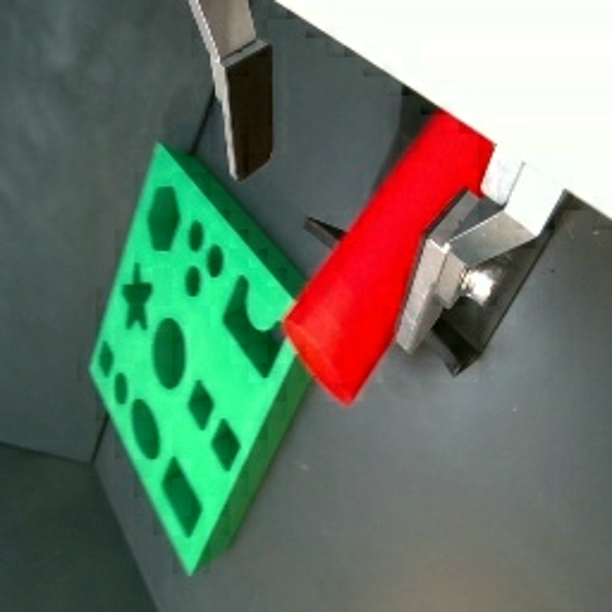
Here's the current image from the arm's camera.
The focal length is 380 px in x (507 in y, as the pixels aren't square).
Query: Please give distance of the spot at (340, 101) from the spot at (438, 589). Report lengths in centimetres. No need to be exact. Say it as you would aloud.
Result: thirty centimetres
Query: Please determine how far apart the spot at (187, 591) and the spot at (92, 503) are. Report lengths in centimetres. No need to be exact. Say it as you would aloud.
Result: eighteen centimetres
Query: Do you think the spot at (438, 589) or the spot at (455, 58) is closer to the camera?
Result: the spot at (455, 58)
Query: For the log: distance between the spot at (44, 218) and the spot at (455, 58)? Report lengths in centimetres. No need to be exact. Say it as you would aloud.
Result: forty-seven centimetres
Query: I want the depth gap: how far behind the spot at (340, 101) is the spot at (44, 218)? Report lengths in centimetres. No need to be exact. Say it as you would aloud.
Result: ten centimetres
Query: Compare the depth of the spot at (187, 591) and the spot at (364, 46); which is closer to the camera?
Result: the spot at (364, 46)
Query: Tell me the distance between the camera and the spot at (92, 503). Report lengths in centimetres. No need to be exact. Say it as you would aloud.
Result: fifty-one centimetres
